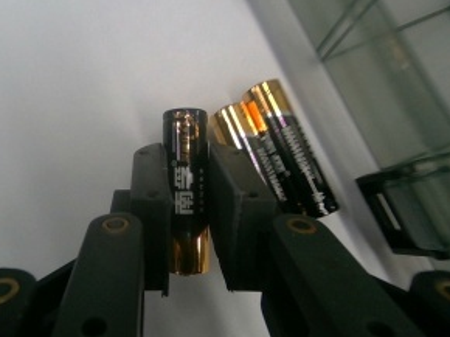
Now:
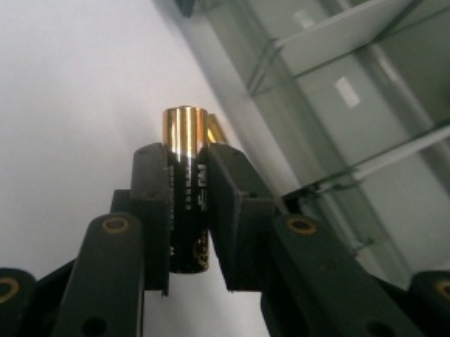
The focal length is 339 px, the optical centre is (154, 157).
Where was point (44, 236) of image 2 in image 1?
[78, 213]
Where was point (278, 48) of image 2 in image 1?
out of view
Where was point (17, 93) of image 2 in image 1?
[51, 53]
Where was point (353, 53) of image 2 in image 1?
[449, 10]
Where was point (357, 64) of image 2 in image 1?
out of view
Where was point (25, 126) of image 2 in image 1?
[59, 90]
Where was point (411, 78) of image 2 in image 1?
out of view
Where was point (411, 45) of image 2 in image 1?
out of view
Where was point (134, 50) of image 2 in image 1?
[183, 6]
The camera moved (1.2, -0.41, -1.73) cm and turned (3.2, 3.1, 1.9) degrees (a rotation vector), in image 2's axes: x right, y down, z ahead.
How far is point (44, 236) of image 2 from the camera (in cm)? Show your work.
Match in image 1: (78, 213)
Lens distortion: small
Corrected for the turn = (78, 213) rotated by (-3.2, -3.1, -1.9) degrees = (60, 236)
Parallax in x = 60 - 44 = 16 px
Pixels from centre = 60 - 154 = -94 px
Depth = (focal length × move right - pixels from centre × move ahead) / parallax = (339 × 1.2 - (-94) × (-1.73)) / 16 = (406.8 - 162.62) / 16 = 244.18 / 16 = 15.3 cm
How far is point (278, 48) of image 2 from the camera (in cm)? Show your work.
Match in image 1: out of view, so can't triangulate
Depth ≈ 11.1 cm
